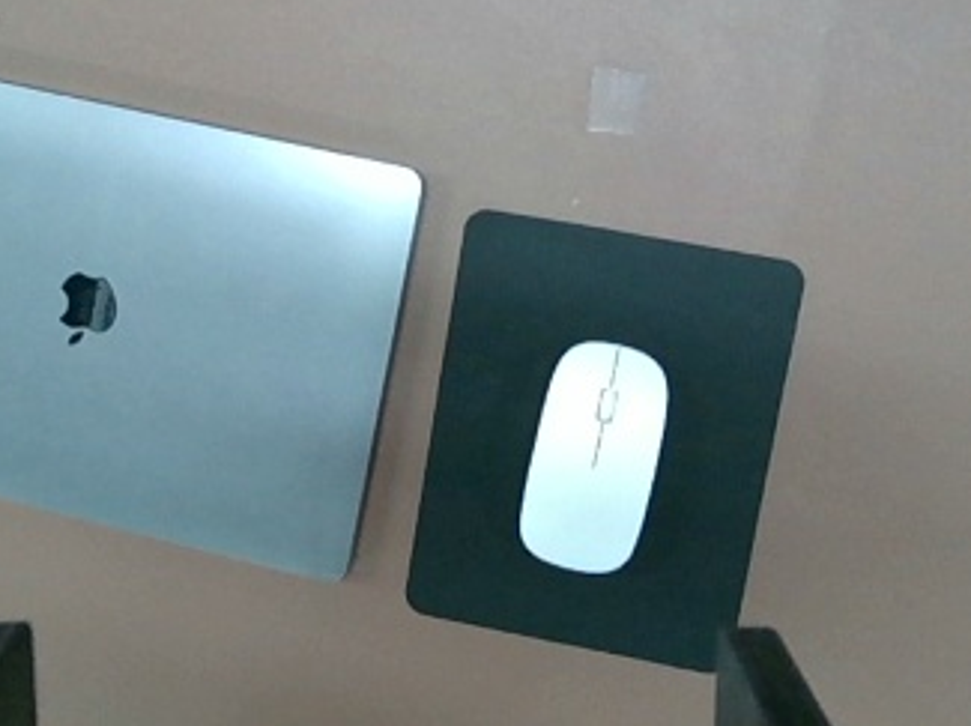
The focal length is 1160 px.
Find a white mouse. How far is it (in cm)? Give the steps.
Location: (605, 410)
Endpoints: (569, 570), (620, 345)
Size in the image = √((620 - 569)² + (570 - 345)²) = 231 px
True size ≈ 11.5 cm
Depth = focal length × true size / size in the image = 1160 × 11.5 / 231 = 57.7 cm
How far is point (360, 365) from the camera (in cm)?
56.5
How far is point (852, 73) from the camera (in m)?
0.531
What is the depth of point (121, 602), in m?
0.606
